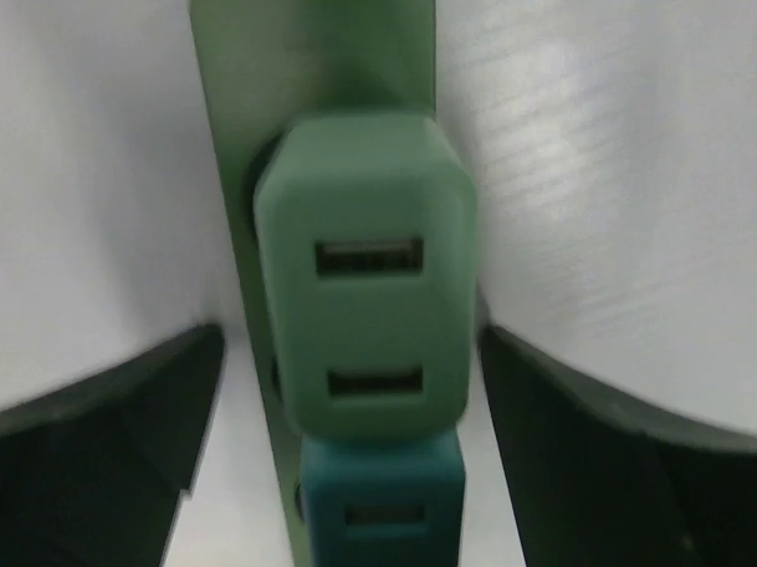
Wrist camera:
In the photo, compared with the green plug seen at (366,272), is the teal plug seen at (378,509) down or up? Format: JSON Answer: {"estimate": "down"}
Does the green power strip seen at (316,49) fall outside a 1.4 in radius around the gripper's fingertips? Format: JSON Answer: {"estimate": true}
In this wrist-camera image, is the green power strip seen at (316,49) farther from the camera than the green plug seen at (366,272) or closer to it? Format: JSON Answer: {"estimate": "farther"}
